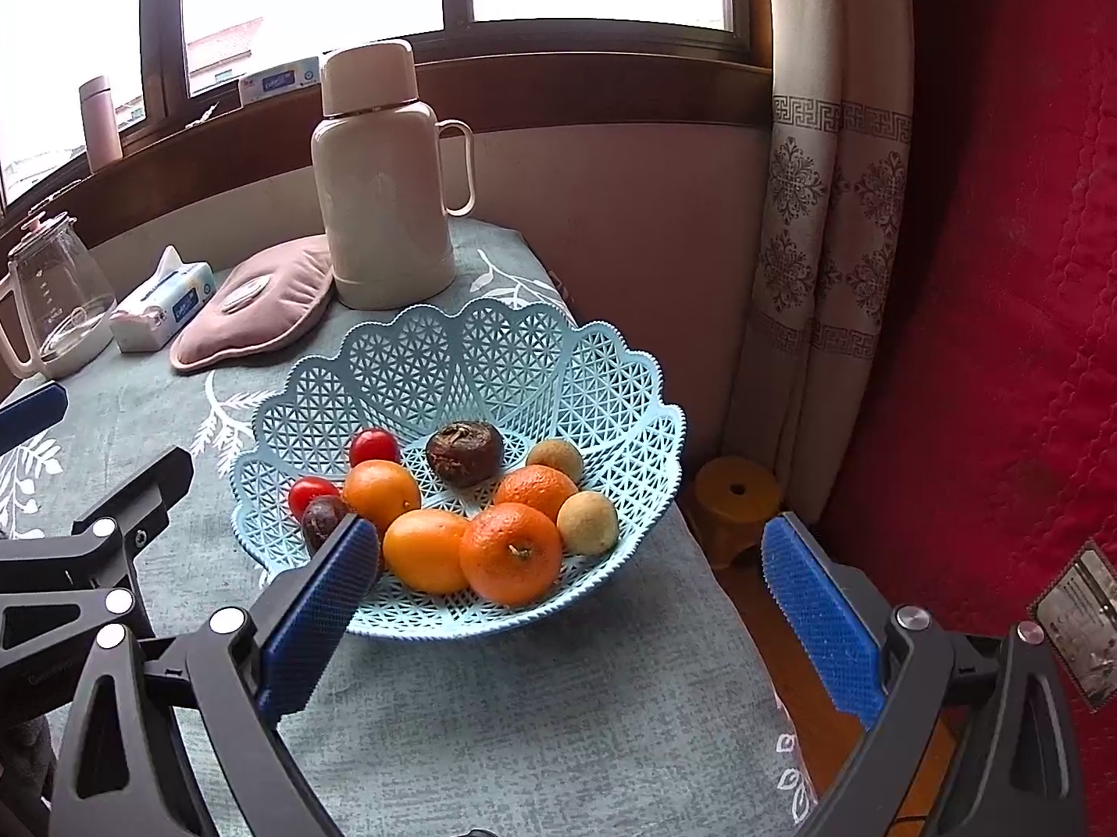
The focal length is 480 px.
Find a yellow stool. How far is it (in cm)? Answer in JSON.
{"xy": [733, 501], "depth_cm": 94.3}
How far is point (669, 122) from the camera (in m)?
0.668
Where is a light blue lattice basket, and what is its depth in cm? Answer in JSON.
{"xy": [525, 371], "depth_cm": 29.2}
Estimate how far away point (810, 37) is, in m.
0.515
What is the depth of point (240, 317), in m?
0.351
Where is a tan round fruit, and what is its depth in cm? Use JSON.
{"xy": [586, 519], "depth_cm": 17.7}
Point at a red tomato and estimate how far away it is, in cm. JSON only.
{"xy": [312, 484], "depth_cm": 19.8}
